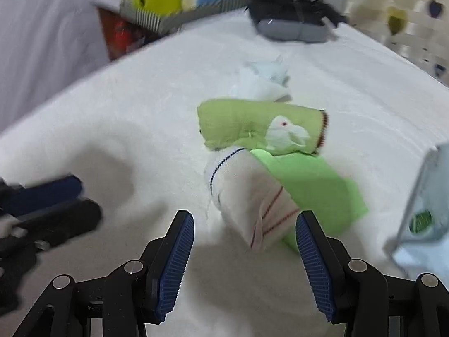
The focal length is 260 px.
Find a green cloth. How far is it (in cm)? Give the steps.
Pixel: (277, 128)
Edge pixels: (199, 121), (323, 133)
Size in the image = sqrt((323 - 199)^2 + (133 - 121)^2) = 125 px
Physical size: about 10.5 cm
Depth = focal length * physical size / size in the image = 260 * 10.5 / 125 = 21.8 cm
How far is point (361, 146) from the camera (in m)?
0.257
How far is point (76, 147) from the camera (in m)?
0.240
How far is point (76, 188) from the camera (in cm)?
14.0
